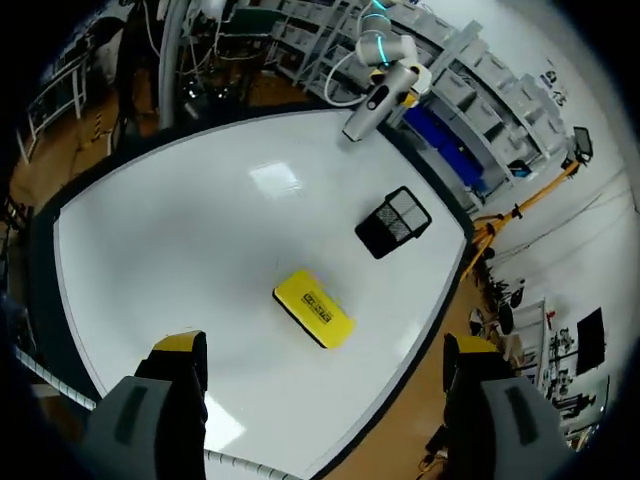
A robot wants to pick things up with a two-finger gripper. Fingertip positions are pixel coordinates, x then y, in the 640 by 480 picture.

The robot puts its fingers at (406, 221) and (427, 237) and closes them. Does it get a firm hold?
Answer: Yes

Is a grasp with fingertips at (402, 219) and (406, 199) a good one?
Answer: Yes

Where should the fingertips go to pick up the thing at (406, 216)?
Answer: [[376, 200], [412, 243]]

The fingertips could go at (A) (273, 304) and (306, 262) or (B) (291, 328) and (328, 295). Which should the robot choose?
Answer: B

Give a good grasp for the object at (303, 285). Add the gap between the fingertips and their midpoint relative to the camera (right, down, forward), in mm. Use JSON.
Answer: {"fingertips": [[299, 344], [345, 307]], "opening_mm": 86, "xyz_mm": [-2, 109, 271]}

